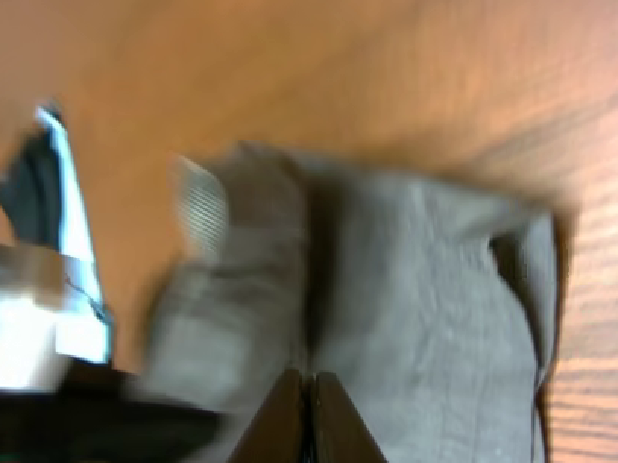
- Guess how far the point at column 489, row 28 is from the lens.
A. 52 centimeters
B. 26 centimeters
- B
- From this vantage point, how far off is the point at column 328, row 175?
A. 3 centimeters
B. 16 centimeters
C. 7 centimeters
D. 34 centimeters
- D
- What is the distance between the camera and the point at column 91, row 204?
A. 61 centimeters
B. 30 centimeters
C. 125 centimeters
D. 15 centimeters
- A
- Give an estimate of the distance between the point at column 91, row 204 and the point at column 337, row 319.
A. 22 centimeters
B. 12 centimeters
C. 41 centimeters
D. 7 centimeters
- C
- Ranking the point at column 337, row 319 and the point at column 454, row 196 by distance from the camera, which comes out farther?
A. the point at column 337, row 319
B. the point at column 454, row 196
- A
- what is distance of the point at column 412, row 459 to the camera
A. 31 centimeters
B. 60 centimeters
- A
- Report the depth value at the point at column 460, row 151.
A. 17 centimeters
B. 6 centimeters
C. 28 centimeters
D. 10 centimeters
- C
